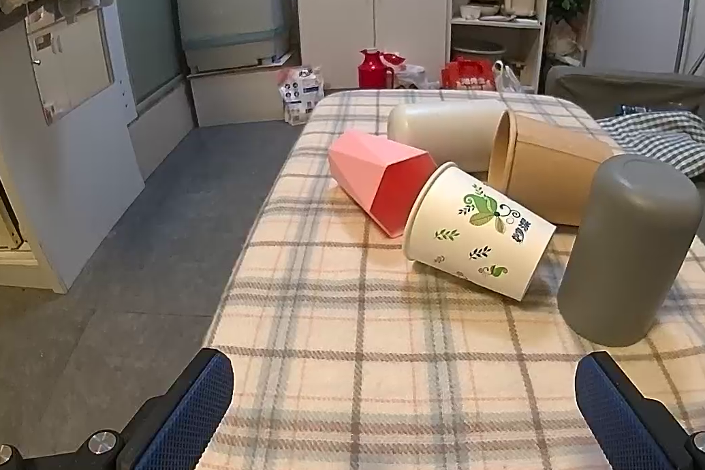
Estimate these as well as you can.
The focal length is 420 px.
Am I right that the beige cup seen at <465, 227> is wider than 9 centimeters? no
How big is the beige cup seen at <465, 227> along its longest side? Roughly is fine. 8 centimeters
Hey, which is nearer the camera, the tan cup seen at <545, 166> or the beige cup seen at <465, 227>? the beige cup
